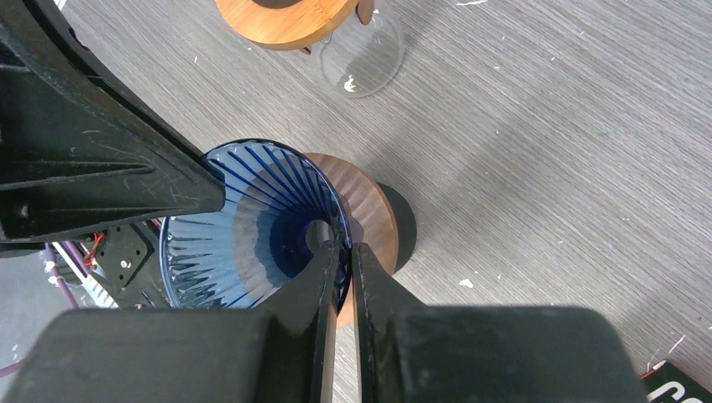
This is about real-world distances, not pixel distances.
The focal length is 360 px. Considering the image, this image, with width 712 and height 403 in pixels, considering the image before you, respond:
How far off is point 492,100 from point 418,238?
134 mm

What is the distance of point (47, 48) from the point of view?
0.111 metres

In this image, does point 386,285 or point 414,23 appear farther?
point 414,23

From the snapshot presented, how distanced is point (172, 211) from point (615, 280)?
1.026 ft

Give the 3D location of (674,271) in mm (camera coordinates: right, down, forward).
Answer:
(240, 49, 267)

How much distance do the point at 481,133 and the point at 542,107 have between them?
5.1 centimetres

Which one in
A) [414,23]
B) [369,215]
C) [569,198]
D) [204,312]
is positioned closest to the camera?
[204,312]

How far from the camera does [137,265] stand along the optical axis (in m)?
0.416

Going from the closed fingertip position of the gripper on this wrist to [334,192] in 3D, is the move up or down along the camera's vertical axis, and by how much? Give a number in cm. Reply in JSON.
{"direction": "up", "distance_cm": 2.3}

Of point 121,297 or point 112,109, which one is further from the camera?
point 121,297

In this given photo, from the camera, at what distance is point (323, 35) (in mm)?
207

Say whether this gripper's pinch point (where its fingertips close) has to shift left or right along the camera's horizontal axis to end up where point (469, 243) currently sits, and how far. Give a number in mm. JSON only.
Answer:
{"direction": "right", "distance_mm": 105}

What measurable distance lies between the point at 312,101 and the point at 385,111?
0.245 feet

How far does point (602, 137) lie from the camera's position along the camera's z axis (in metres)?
0.280

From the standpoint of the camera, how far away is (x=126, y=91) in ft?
0.488

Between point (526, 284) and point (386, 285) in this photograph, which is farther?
point (526, 284)

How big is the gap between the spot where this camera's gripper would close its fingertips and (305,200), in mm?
60

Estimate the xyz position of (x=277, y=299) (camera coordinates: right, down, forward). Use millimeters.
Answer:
(-18, 22, 87)

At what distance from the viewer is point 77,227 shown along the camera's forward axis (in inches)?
5.51

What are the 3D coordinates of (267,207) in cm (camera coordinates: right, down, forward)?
(-4.6, 0.1, 19.8)

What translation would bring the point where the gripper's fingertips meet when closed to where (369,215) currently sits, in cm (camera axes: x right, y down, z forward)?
(1.2, -1.3, 4.3)

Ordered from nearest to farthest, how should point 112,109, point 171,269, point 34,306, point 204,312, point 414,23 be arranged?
1. point 204,312
2. point 112,109
3. point 171,269
4. point 414,23
5. point 34,306

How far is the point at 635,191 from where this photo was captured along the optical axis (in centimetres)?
27.4

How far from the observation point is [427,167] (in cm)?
32.3

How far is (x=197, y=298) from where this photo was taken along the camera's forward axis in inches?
6.56

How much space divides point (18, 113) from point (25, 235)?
0.144ft

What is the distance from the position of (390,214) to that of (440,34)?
0.682 ft
